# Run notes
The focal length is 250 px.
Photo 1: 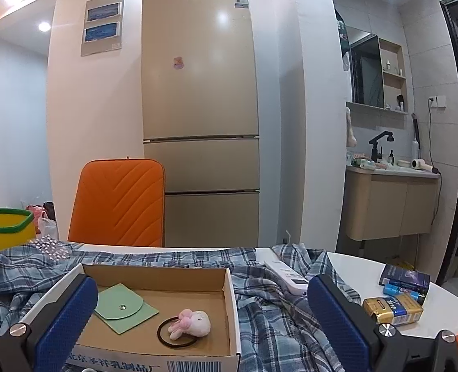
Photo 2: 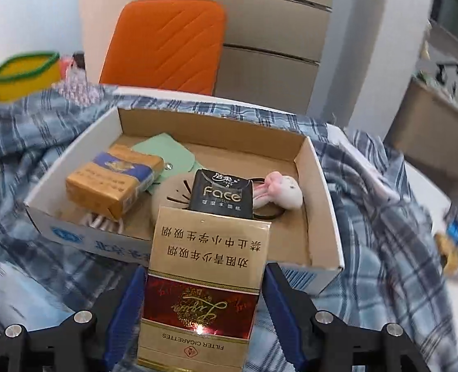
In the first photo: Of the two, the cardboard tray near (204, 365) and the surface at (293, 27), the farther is the surface at (293, 27).
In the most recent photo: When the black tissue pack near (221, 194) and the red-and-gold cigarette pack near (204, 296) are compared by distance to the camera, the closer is the red-and-gold cigarette pack.
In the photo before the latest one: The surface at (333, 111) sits 1185 millimeters from the camera.
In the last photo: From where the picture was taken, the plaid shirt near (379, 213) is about 235 millimeters away.
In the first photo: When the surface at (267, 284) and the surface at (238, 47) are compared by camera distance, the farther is the surface at (238, 47).
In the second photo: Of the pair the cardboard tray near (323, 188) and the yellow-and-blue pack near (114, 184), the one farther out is the cardboard tray.
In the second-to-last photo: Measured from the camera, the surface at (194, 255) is 488 millimeters away.
